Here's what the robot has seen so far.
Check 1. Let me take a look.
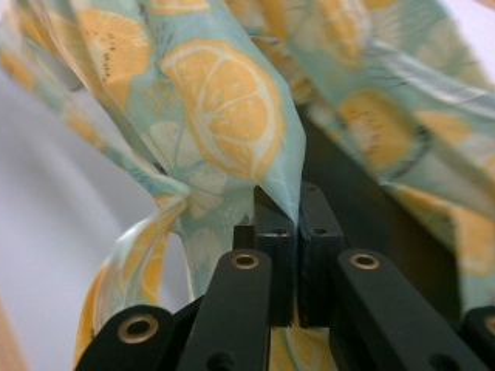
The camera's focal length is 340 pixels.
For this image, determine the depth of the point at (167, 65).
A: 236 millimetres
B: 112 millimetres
B
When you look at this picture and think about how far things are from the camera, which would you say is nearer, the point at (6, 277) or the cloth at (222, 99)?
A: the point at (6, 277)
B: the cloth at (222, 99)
B
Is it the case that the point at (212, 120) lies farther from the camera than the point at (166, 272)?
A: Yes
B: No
B
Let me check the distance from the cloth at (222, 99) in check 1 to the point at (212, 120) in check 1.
7 millimetres
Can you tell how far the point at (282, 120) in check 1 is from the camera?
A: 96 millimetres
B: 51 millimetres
A
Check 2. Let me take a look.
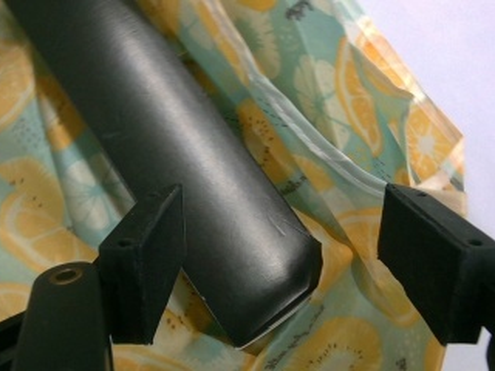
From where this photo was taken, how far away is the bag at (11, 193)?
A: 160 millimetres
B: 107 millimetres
A
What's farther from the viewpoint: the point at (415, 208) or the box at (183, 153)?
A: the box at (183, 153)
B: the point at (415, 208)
A
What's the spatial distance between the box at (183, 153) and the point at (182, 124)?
13 millimetres
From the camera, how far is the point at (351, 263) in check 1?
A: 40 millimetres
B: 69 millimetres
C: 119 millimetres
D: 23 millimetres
B
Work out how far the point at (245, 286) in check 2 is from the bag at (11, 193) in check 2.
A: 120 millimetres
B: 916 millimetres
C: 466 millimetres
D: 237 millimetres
A
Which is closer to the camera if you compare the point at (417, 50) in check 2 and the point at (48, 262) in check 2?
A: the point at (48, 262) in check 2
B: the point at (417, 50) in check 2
A
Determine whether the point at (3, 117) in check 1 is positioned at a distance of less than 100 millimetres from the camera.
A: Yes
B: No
B
